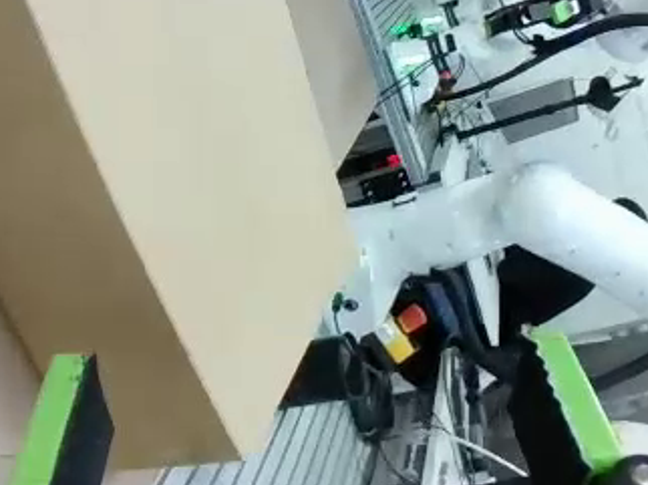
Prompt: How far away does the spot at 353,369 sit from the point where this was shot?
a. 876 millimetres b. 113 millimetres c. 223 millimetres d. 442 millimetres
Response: a.

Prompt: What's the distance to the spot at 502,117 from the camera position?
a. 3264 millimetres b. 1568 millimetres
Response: a.

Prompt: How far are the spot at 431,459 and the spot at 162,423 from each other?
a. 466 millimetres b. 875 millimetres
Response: b.

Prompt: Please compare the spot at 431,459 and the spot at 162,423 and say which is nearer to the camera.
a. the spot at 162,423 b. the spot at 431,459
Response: a.

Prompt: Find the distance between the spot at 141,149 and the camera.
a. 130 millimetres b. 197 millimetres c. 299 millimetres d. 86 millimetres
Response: c.

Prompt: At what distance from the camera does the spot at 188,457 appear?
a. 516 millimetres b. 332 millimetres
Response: b.

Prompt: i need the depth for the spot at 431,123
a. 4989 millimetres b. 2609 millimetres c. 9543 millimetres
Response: b.

